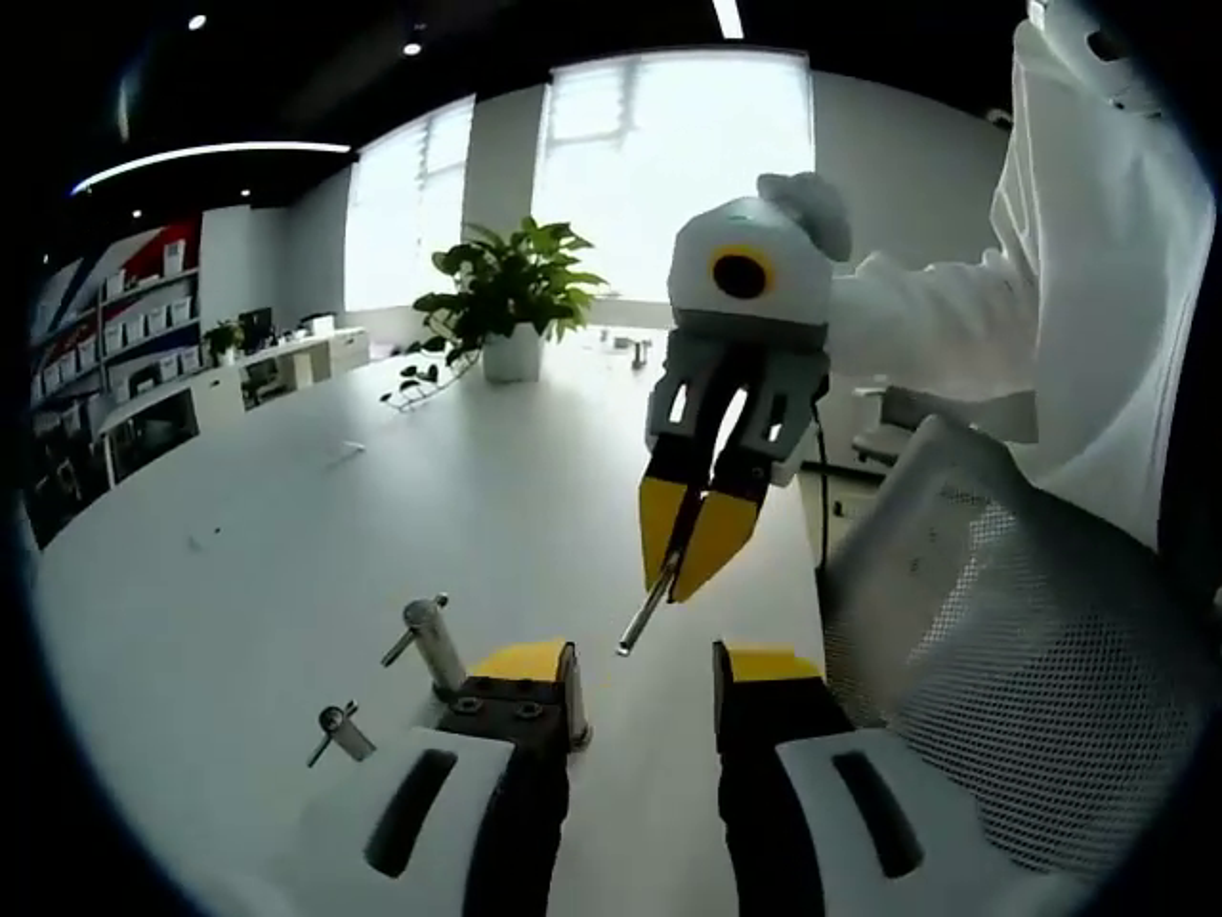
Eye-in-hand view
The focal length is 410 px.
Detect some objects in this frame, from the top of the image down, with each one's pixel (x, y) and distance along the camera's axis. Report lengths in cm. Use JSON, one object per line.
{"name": "green potted plant", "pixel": [522, 287], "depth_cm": 74.2}
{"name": "white cabinet", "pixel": [350, 350], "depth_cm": 249.7}

